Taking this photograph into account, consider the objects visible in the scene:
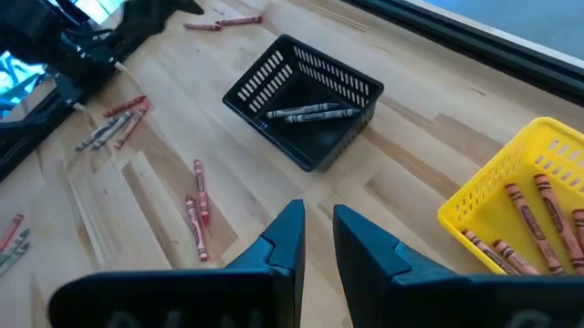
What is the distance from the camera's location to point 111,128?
0.497m

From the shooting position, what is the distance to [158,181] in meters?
0.414

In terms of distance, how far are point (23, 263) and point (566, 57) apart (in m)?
0.739

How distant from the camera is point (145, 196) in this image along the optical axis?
1.351 ft

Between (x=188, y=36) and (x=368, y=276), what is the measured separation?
55.8 cm

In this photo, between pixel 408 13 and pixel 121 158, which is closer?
pixel 408 13

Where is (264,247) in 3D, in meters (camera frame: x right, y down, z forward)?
(-0.008, 0.020, 0.071)

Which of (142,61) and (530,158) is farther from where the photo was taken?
(142,61)

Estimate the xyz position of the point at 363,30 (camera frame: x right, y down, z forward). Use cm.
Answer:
(8.6, -17.5, 38.5)

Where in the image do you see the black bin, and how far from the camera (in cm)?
[306, 100], 37.2 cm

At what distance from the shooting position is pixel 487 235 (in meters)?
0.250

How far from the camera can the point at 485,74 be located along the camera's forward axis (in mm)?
306

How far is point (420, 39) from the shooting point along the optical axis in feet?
1.149

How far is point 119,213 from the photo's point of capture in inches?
16.40

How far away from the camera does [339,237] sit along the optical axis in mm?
94

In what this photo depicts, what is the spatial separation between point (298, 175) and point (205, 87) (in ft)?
0.737

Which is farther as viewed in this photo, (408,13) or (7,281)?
(7,281)

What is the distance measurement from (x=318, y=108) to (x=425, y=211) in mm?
165

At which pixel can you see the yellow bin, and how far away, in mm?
(524, 214), 241 mm
